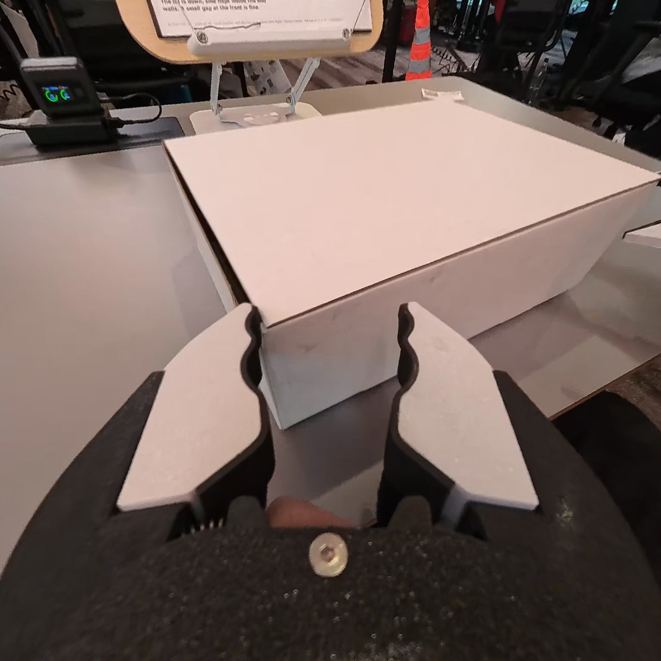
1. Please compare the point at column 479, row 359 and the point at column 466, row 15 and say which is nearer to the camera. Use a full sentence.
Of the point at column 479, row 359 and the point at column 466, row 15, the lower depth value goes to the point at column 479, row 359.
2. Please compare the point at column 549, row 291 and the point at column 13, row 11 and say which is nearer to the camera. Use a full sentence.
Of the point at column 549, row 291 and the point at column 13, row 11, the lower depth value goes to the point at column 549, row 291.
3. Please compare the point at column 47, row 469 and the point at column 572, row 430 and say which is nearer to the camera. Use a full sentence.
Of the point at column 47, row 469 and the point at column 572, row 430, the lower depth value goes to the point at column 47, row 469.
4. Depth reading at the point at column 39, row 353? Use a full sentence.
The point at column 39, row 353 is at a depth of 10.1 in.
